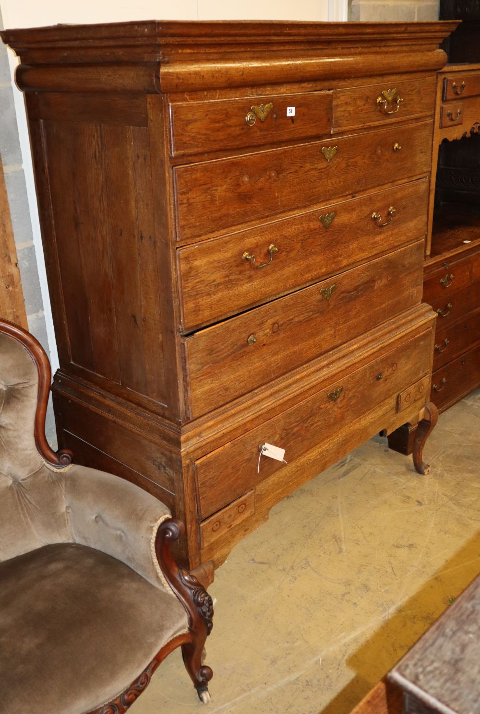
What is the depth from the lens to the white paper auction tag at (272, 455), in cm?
209.8
